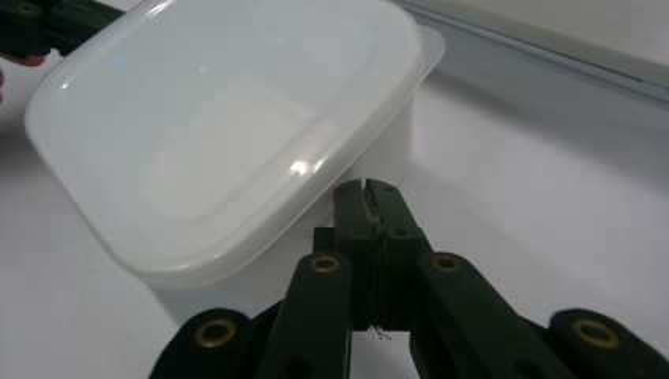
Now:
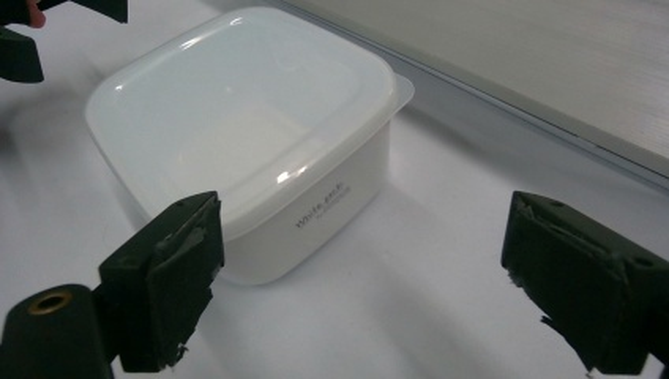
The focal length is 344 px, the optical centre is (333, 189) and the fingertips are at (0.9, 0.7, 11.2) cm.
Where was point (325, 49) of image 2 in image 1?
[323, 3]
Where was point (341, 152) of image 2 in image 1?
[364, 136]
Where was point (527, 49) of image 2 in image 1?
out of view
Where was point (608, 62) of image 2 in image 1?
out of view
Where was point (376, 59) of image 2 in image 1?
[392, 8]
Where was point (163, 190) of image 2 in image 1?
[135, 219]
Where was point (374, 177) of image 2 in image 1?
[398, 158]
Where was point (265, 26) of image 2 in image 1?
out of view
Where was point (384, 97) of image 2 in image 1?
[408, 57]
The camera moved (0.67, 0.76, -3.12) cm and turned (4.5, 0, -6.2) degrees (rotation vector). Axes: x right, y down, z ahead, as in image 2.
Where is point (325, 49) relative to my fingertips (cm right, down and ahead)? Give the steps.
Same point in image 1: (323, 3)
Lens distortion: small
Corrected for the turn = (323, 3) rotated by (-4.5, 0, 6.2) degrees = (341, 37)
Parallax in x = 341 − 325 = 16 px
Pixels from centre = 341 − 333 = 8 px
Depth = (focal length × move right − pixels from centre × move ahead) / parallax = (344 × 0.67 − 8 × (-3.12)) / 16 = (230.48 − (-24.96)) / 16 = 255.44 / 16 = 16.0 cm
Right of the camera = (x − centre x) × depth / focal length = (325 − 333) × 16.0 / 344 = -0.4 cm
Down from the camera = (y − centre y) × depth / focal length = (49 − 189) × 16.0 / 344 = -6.5 cm
From the fingertips = (right, down, depth) − fingertips = (-0.4, -6.5, 16.0) − (0.9, 0.7, 11.2) = (-1.3, -7.2, 4.8) cm
Between the fingers? no
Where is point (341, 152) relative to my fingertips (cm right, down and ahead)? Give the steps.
Same point in image 1: (364, 136)
Lens distortion: small
Corrected for the turn = (364, 136) rotated by (-4.5, 0, 6.2) degrees = (368, 167)
Parallax in x = 368 − 341 = 27 px
Pixels from centre = 368 − 333 = 35 px
Depth = (focal length × move right − pixels from centre × move ahead) / parallax = (344 × 0.67 − 35 × (-3.12)) / 27 = (230.48 − (-109.2)) / 27 = 339.68 / 27 = 12.6 cm
Right of the camera = (x − centre x) × depth / focal length = (341 − 333) × 12.6 / 344 = 0.3 cm
Down from the camera = (y − centre y) × depth / focal length = (152 − 189) × 12.6 / 344 = -1.4 cm
From the fingertips = (right, down, depth) − fingertips = (0.3, -1.4, 12.6) − (0.9, 0.7, 11.2) = (-0.6, -2.1, 1.4) cm
Between the fingers? no
